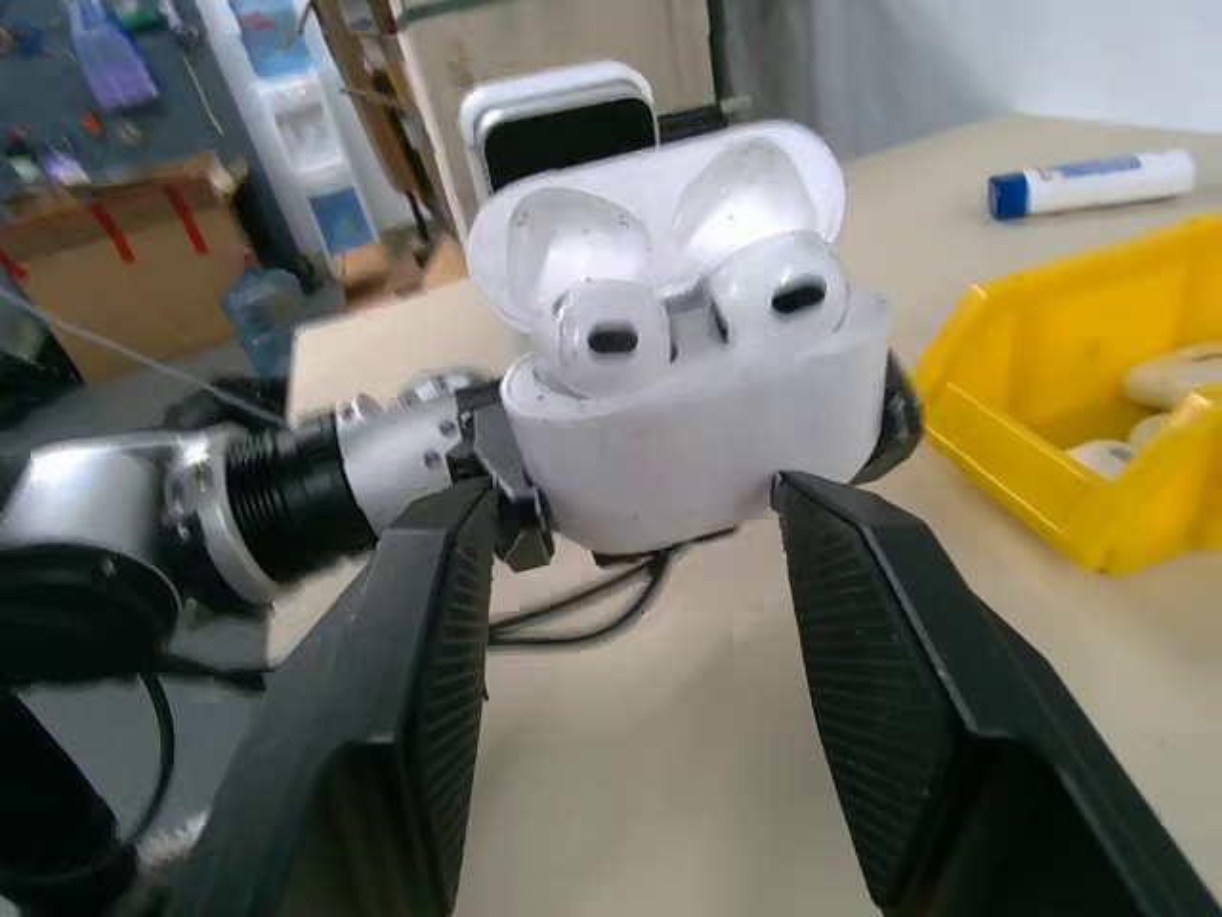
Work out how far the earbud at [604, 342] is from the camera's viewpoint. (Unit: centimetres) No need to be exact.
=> 10cm
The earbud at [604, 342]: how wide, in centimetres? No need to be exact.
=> 2cm
